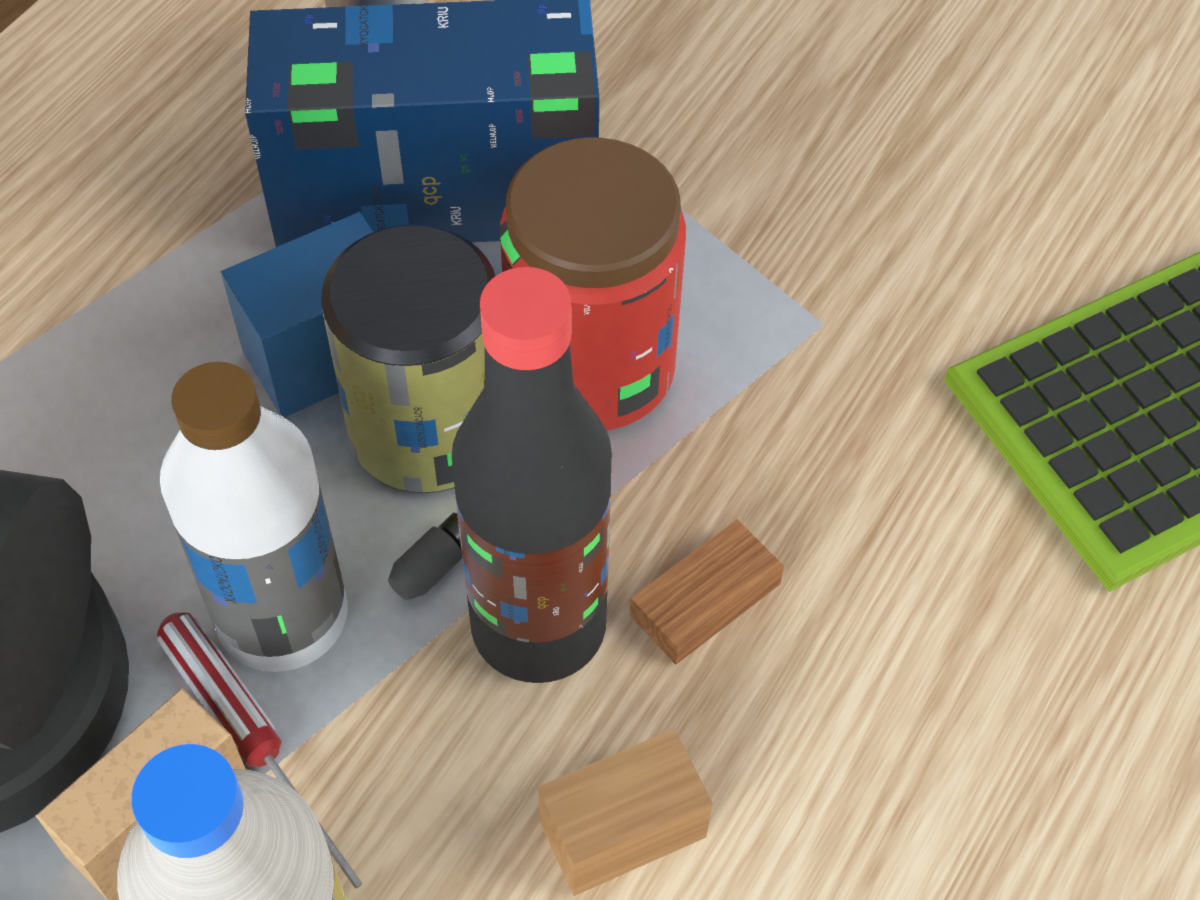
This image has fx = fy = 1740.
Please tell me the depth of pixel x=582, y=744 as seen from the camera. Report lengths in millimeters. 736
Range to the bottle at x=532, y=489? Report lengths in millimeters. 624
Please report the distance between the lens and pixel x=608, y=113. Report lengths in millimeters. 929
Depth-wise, which is further back, pixel x=1170, y=210 or the can at x=407, y=349? pixel x=1170, y=210
the camera and the block at x=706, y=591 less than 400mm apart? No
Report the depth value at pixel x=380, y=273. Report lengths in millimeters. 730
Checking: how far is pixel x=503, y=187 from my camera right now? Report lengths in millimeters. 845
